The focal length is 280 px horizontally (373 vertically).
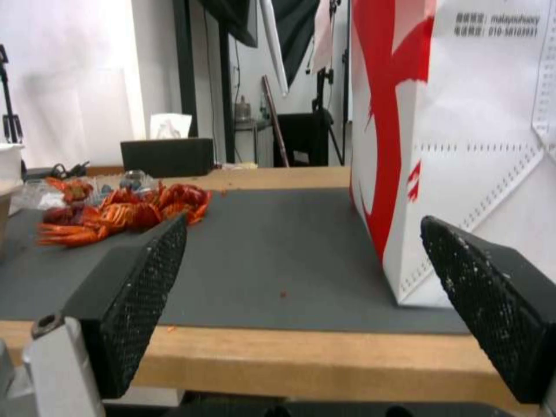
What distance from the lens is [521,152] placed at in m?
0.189

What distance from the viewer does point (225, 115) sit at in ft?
4.843

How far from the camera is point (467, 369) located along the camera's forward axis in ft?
0.541

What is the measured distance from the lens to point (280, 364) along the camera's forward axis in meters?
0.178

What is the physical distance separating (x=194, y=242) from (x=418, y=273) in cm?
25.9

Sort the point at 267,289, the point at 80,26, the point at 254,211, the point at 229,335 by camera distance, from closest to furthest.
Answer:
the point at 229,335 → the point at 267,289 → the point at 254,211 → the point at 80,26

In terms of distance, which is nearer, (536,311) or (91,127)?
(536,311)

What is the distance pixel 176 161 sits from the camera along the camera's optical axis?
75.1cm

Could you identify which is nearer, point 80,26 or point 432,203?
point 432,203

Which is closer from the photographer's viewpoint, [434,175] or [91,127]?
[434,175]

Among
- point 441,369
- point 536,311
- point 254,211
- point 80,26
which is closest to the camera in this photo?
point 536,311

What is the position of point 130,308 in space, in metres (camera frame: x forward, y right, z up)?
(0.080, -0.043, -0.022)

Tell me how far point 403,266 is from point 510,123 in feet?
0.330

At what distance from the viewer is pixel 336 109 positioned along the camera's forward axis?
2570mm

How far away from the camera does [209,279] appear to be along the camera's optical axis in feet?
0.910

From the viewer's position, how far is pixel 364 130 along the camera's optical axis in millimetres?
309

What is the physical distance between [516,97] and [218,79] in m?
1.336

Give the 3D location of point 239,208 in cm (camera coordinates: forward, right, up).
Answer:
(48.1, -6.7, -0.1)

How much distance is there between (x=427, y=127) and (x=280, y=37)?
1197mm

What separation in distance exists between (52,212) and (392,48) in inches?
18.54

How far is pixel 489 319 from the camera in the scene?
83mm

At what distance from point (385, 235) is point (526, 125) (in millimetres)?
112

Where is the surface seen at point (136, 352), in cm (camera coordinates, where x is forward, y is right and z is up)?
(8.4, -4.3, -3.3)
